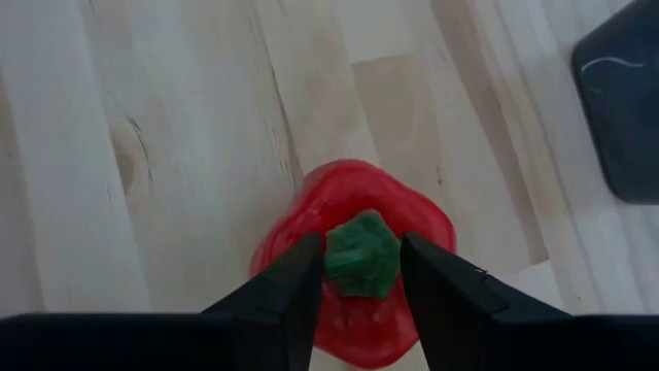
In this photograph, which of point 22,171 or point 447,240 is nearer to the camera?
point 447,240

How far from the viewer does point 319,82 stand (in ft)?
0.643

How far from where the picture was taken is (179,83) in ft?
0.595

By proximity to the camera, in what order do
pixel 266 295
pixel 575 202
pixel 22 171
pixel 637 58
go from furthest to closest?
pixel 575 202 → pixel 637 58 → pixel 22 171 → pixel 266 295

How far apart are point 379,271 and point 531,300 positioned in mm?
52

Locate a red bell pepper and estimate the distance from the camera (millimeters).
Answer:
(354, 269), 110 millimeters

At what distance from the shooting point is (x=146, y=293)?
0.166m

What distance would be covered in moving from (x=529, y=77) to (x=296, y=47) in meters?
0.157

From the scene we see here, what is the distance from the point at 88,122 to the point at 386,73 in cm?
16.6

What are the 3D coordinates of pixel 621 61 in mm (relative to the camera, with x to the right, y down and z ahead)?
(175, -76, 201)

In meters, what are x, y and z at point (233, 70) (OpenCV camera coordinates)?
(-0.056, -0.066, 0.188)

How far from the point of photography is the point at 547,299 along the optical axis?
20.6cm

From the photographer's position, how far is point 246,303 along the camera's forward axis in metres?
0.061

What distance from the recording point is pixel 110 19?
0.179m

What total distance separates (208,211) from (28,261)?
0.085 meters

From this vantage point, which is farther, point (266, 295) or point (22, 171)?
point (22, 171)

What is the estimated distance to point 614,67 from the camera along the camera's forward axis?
0.676 feet

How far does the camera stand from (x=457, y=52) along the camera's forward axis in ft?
0.709
